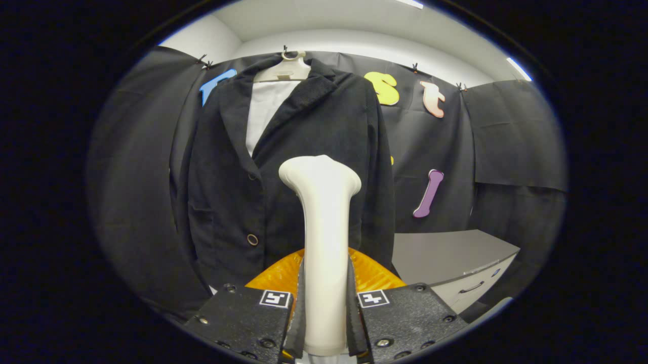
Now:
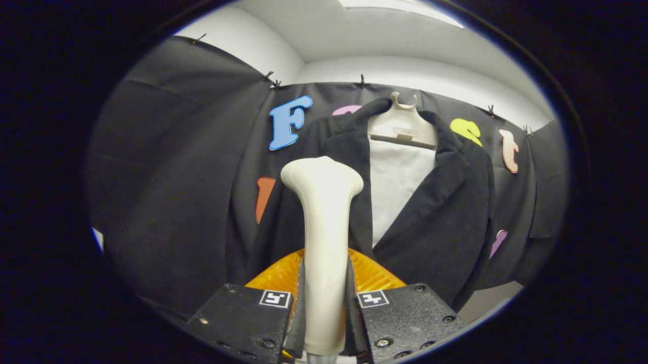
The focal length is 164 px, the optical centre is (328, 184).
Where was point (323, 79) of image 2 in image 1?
[250, 53]
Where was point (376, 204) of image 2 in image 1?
[253, 122]
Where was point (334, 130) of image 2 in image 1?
[230, 82]
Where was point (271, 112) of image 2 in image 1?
[201, 88]
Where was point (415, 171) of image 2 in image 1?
[284, 94]
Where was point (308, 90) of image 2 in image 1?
[234, 64]
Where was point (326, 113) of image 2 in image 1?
hidden
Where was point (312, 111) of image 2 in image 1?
hidden
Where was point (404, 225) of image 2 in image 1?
[271, 129]
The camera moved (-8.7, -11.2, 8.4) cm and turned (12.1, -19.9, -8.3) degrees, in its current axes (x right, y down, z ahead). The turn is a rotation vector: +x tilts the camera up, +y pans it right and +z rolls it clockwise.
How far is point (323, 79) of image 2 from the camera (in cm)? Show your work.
Match in image 1: (250, 53)
Lens distortion: too large to triangulate
Depth by eye ≈ 109.5 cm
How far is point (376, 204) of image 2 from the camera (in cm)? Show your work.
Match in image 1: (253, 122)
Lens distortion: too large to triangulate
Depth by eye ≈ 21.0 cm
